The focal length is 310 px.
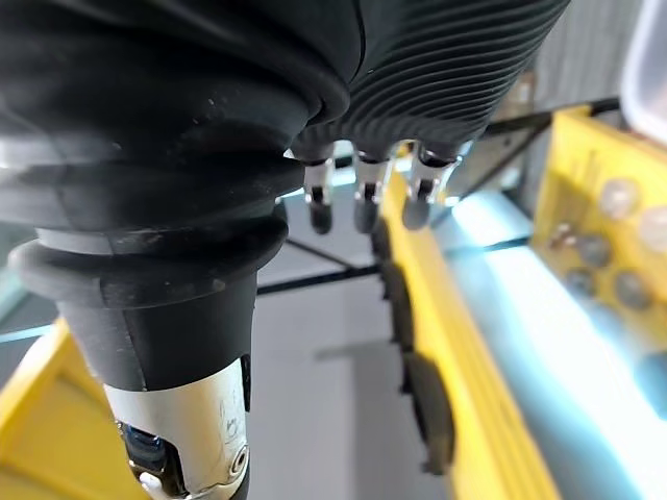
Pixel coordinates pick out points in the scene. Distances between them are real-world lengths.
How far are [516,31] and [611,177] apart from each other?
812 mm

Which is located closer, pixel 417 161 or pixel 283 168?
pixel 283 168

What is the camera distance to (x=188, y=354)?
7.3 cm

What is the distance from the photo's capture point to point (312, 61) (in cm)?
5.6

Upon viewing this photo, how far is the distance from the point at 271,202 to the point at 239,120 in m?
0.02

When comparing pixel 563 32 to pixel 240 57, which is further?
pixel 563 32

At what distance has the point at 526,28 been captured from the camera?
0.07 meters

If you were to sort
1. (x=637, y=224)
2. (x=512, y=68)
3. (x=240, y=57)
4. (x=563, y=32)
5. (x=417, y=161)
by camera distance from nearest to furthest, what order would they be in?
1. (x=240, y=57)
2. (x=512, y=68)
3. (x=417, y=161)
4. (x=637, y=224)
5. (x=563, y=32)

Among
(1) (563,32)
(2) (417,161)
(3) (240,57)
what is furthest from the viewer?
(1) (563,32)

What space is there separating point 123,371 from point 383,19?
0.302 feet

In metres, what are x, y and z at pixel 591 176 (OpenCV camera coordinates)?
(0.594, -0.193, 0.701)

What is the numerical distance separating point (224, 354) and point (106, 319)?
0.088 feet

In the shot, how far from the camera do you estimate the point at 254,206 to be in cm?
6.4

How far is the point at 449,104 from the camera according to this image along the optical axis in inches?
3.76

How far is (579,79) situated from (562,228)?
48.2 centimetres

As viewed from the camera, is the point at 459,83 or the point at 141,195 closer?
the point at 141,195

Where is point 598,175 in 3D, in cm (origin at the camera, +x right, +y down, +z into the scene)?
(59.4, -19.0, 68.1)

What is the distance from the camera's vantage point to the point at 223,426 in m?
0.09

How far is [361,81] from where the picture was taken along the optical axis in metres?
0.08

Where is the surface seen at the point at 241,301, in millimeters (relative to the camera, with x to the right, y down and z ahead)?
(-19, 9, 74)

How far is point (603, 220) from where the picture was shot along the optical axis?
67.8cm

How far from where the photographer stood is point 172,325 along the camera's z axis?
0.07 meters

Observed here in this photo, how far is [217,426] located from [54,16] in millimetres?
90
